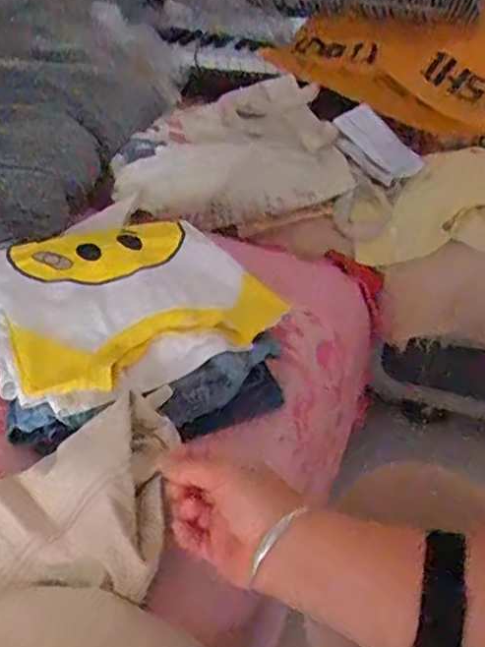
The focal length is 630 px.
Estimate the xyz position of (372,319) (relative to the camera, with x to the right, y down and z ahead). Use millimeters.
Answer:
(180, -5, 874)

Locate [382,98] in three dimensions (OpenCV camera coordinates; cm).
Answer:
(21.2, -34.2, 97.7)

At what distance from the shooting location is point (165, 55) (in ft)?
3.541

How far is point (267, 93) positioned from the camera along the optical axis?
104.0 cm

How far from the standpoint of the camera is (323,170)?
35.67 inches

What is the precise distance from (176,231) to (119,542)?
1.260 feet

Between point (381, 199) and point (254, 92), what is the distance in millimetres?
319

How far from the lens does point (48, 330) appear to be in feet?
1.855

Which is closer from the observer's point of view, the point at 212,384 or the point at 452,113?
the point at 212,384

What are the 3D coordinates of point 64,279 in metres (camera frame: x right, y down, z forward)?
(-0.178, -0.043, 0.623)

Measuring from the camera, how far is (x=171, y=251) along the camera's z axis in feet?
2.246

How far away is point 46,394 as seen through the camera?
514 millimetres

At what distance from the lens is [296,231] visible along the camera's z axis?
0.879 m

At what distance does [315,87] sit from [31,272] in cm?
58.6

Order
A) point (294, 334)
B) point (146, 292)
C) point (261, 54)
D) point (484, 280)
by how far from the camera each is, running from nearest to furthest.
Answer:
point (146, 292), point (294, 334), point (484, 280), point (261, 54)

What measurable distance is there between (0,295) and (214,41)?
0.696 m

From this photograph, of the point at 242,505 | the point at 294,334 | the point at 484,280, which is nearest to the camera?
the point at 242,505

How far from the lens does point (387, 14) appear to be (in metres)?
1.103

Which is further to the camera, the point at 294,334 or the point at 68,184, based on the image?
the point at 68,184

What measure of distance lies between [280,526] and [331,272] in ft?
1.732

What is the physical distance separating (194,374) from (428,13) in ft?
2.614

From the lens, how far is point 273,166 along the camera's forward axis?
2.933 feet

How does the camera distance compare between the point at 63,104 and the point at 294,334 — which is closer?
the point at 294,334
